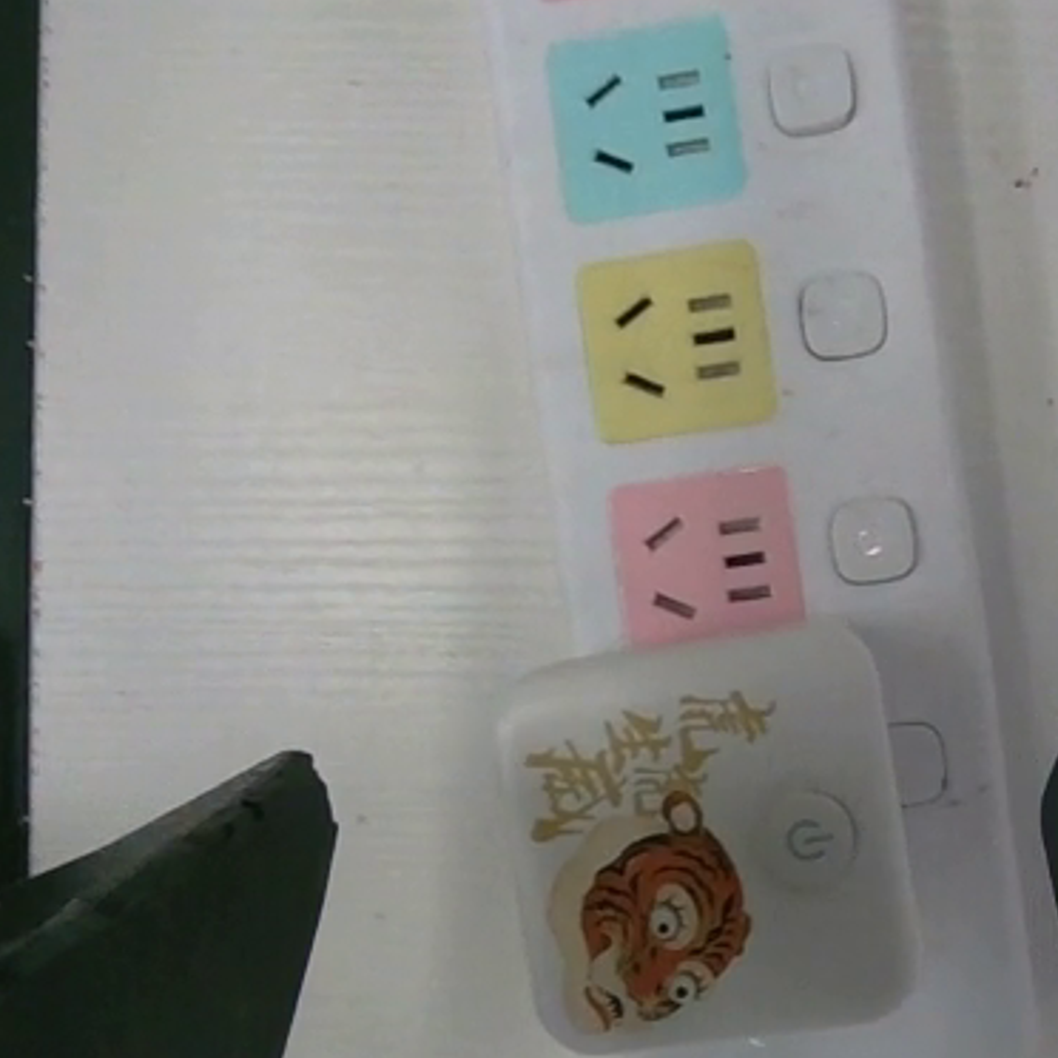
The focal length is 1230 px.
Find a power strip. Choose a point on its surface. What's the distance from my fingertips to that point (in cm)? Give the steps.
Where the fingertips would meet: pixel (688, 784), depth: about 14.9 cm
Power strip: pixel (701, 69), depth: about 22.6 cm
Ahead = object depth - fingertip depth = 22.6 - 14.9 = 7.7 cm
Right of the fingertips: about 0.2 cm
Down from the fingertips: about -12.3 cm
Distance = sqrt(ahead^2 + right^2 + down^2) = sqrt(7.7^2 + 0.2^2 + (-12.3)^2) = 14.5 cm
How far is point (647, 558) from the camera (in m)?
0.227
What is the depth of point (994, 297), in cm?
25.0
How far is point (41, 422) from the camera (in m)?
0.271
